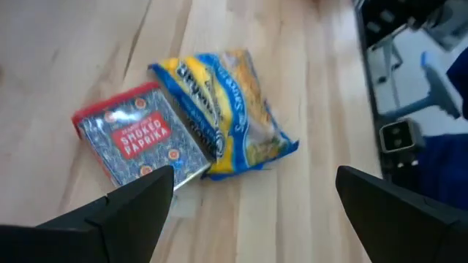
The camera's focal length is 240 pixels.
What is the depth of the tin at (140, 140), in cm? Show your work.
Physical size ≈ 6.3 cm
Endpoints: (102, 167), (178, 115)
Size in the image = √((178 − 102)² + (167 − 115)²) = 92 px
Depth = focal length × physical size / size in the image = 240 × 6.3 / 92 = 16.4 cm
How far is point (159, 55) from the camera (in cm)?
24.6
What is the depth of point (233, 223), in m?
0.22
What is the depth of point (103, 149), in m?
0.15
